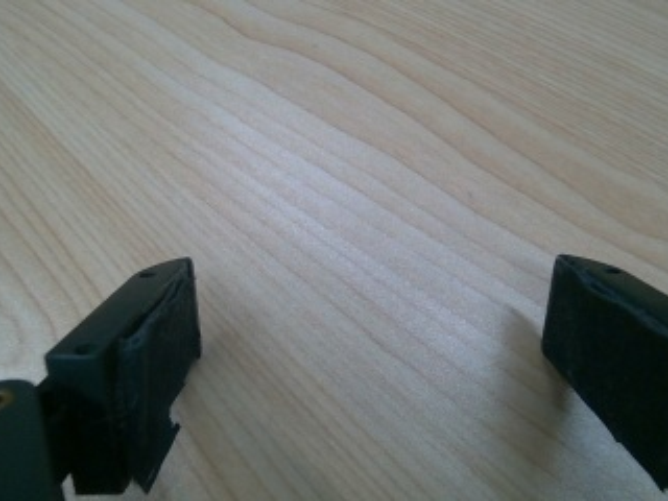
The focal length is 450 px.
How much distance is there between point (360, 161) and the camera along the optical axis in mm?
128

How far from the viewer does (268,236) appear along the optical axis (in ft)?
0.38

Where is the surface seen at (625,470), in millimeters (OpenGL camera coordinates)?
(59, -44, -91)

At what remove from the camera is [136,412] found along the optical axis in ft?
0.19

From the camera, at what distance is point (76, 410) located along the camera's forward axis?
2.15 inches

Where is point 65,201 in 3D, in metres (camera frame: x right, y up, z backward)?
(-0.072, 0.013, -0.120)

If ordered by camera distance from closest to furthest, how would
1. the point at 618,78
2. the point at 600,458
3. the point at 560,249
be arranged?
1. the point at 600,458
2. the point at 560,249
3. the point at 618,78

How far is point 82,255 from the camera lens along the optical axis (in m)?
0.11

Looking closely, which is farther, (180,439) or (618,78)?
(618,78)

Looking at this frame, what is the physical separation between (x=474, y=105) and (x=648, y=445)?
0.336 ft

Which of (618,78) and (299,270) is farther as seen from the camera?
(618,78)

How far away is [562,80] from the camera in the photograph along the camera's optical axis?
5.69 inches

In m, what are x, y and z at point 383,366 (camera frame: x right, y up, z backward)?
(0.011, -0.026, -0.100)

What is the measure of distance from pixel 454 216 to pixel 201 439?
0.264 ft

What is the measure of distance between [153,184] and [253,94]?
4.2cm

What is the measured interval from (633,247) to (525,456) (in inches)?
2.42

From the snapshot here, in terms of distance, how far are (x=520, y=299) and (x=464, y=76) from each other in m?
0.08

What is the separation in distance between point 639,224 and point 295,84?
106 mm

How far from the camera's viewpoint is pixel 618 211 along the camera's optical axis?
0.395 ft

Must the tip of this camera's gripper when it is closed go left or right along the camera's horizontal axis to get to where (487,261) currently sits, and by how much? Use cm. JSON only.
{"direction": "right", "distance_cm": 3.0}

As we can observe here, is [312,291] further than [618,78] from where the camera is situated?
No

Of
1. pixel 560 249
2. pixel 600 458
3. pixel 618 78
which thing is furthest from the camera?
pixel 618 78

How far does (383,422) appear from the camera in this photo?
0.311 feet

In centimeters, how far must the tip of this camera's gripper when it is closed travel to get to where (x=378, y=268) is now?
0.5

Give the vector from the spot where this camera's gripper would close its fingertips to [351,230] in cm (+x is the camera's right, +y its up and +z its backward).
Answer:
(-0.3, 1.4, -0.5)

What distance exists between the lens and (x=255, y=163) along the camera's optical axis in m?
0.13

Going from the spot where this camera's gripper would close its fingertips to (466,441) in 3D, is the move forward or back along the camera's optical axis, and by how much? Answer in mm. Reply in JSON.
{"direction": "back", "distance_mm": 19}
